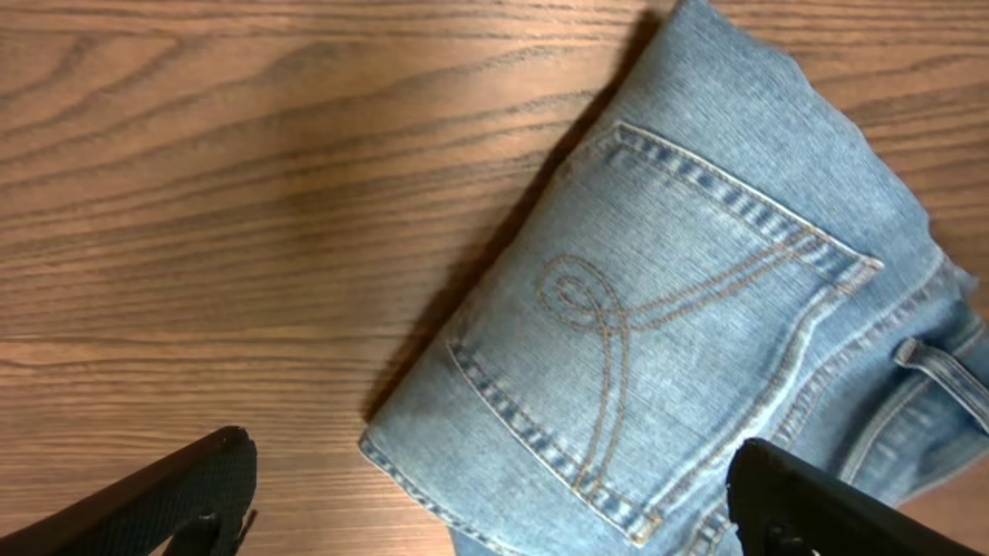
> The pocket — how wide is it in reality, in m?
0.118 meters
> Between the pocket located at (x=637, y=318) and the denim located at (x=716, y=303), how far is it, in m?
0.029 meters
